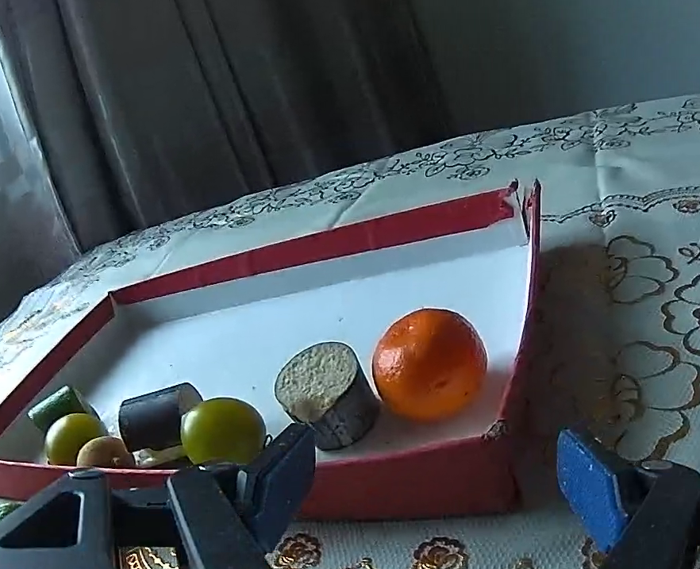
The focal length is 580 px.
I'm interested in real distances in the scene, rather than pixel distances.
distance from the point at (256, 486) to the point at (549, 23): 1.152 m
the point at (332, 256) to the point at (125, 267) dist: 0.351 m
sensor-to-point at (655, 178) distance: 0.343 m
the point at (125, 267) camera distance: 0.622 m
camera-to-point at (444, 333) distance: 0.213 m
